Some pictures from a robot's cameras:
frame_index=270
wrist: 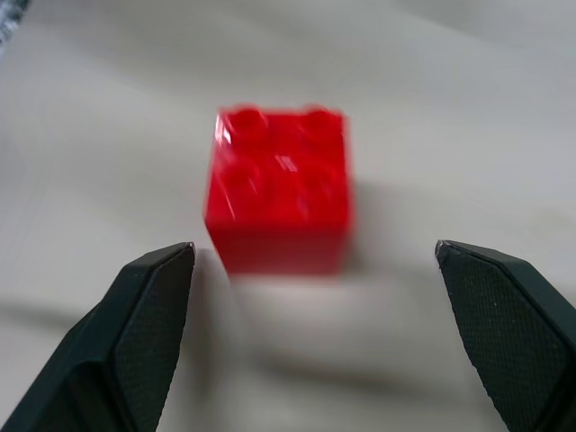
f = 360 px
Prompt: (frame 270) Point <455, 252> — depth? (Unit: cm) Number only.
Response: 8.9

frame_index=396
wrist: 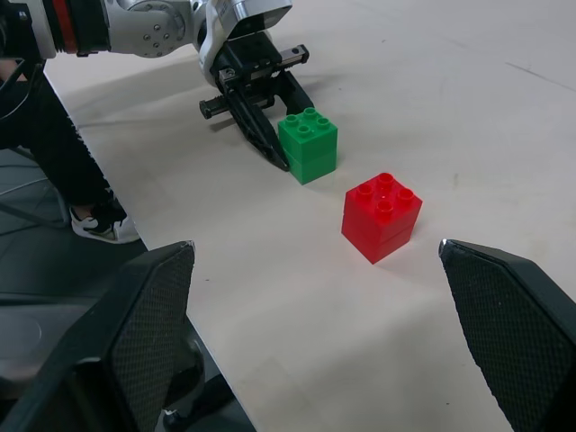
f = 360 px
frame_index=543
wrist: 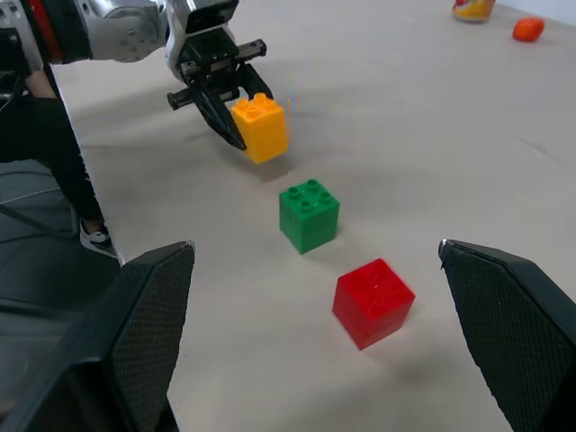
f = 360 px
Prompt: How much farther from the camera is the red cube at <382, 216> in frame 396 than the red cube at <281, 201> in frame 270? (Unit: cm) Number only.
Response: 11.0

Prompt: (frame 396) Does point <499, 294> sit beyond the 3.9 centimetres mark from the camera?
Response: Yes.

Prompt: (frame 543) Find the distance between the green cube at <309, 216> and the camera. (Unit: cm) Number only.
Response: 22.9

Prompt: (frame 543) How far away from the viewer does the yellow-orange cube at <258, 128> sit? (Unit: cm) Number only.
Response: 26.1

